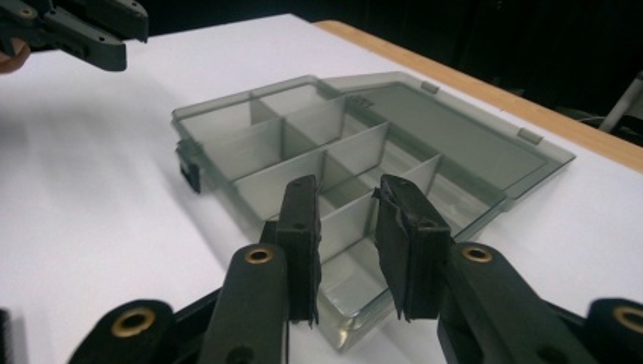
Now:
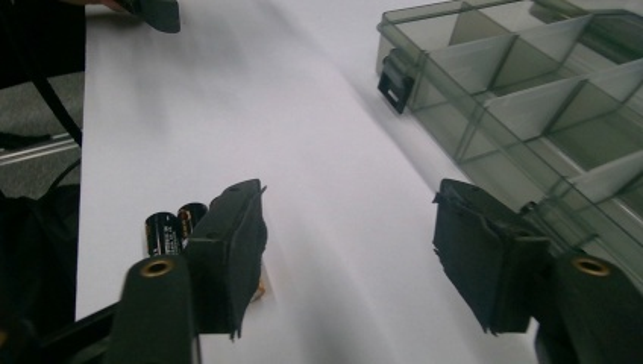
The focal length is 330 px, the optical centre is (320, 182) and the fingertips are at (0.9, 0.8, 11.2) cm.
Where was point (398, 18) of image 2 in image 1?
[189, 113]
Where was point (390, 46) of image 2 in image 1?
[178, 138]
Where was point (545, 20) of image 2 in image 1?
[327, 98]
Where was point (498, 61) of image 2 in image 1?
[278, 138]
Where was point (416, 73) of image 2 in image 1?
[198, 160]
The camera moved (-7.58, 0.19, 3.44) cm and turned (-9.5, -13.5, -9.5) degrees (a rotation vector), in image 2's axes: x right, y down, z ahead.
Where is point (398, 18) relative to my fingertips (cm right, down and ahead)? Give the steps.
Match in image 1: (189, 113)
Lens distortion: small
With the camera's turn undone = (189, 113) rotated by (9.5, 13.5, 9.5) degrees = (285, 45)
Parallax in x = 285 − 398 = -113 px
Pixels from centre = 285 − 320 = -35 px
Depth = (focal length × move right − pixels from centre × move ahead) / parallax = (330 × (-7.58) − (-35) × 3.44) / (-113) = (-2501.4 − (-120.4)) / (-113) = -2381 / (-113) = 21.1 cm
Right of the camera = (x − centre x) × depth / focal length = (398 − 320) × 21.1 / 330 = 5.0 cm
Down from the camera = (y − centre y) × depth / focal length = (18 − 182) × 21.1 / 330 = -10.5 cm
From the fingertips = (right, down, depth) − fingertips = (5.0, -10.5, 21.1) − (0.9, 0.8, 11.2) = (4.1, -11.3, 9.9) cm
Between the fingers? no
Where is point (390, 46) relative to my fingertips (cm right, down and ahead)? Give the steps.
Match in image 1: (178, 138)
Lens distortion: small
With the camera's turn undone = (178, 138) rotated by (9.5, 13.5, 9.5) degrees = (272, 69)
Parallax in x = 272 − 390 = -118 px
Pixels from centre = 272 − 320 = -48 px
Depth = (focal length × move right − pixels from centre × move ahead) / parallax = (330 × (-7.58) − (-48) × 3.44) / (-118) = (-2501.4 − (-165.12)) / (-118) = -2336.28 / (-118) = 19.8 cm
Right of the camera = (x − centre x) × depth / focal length = (390 − 320) × 19.8 / 330 = 4.2 cm
Down from the camera = (y − centre y) × depth / focal length = (46 − 182) × 19.8 / 330 = -8.2 cm
From the fingertips = (right, down, depth) − fingertips = (4.2, -8.2, 19.8) − (0.9, 0.8, 11.2) = (3.3, -9.0, 8.6) cm
Between the fingers? no
